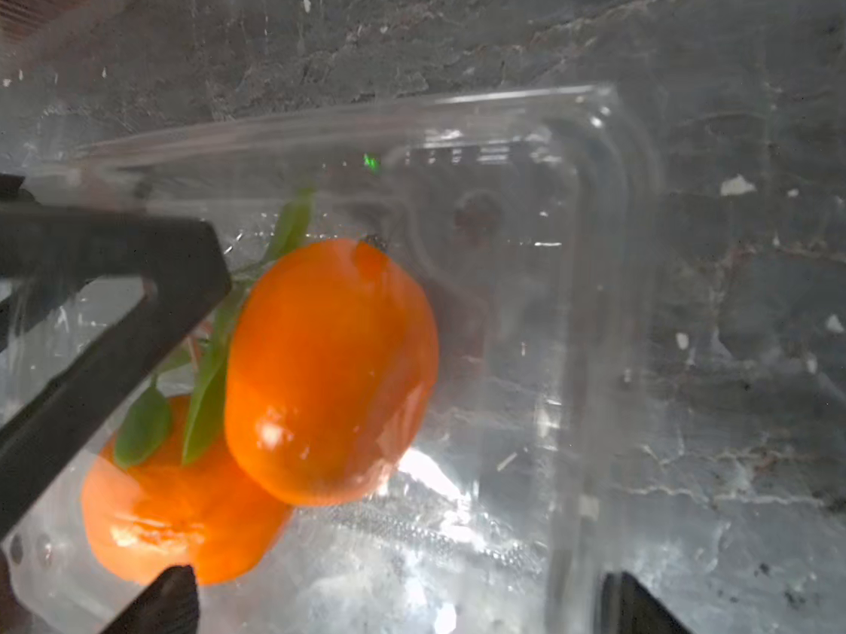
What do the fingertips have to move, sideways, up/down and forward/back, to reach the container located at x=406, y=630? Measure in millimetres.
Should be 1 mm to the right, 76 mm down and 42 mm forward.
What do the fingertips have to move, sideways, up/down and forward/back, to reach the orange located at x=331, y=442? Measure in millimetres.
Should be 16 mm to the left, 15 mm up and 22 mm forward.
